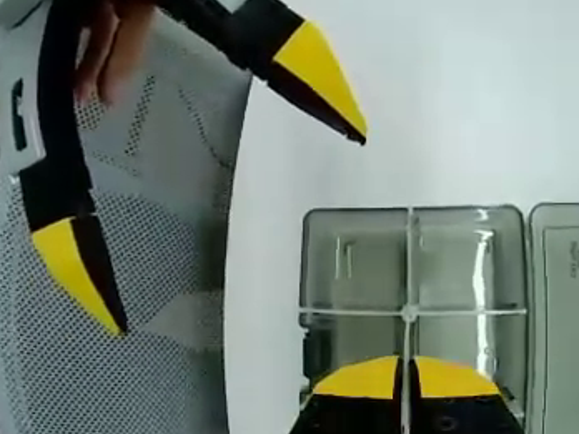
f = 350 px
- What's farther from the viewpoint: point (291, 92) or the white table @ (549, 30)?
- The white table @ (549, 30) is the farther one.
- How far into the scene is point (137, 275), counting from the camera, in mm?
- 254 mm.
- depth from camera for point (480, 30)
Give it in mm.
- Looks like 223 mm.
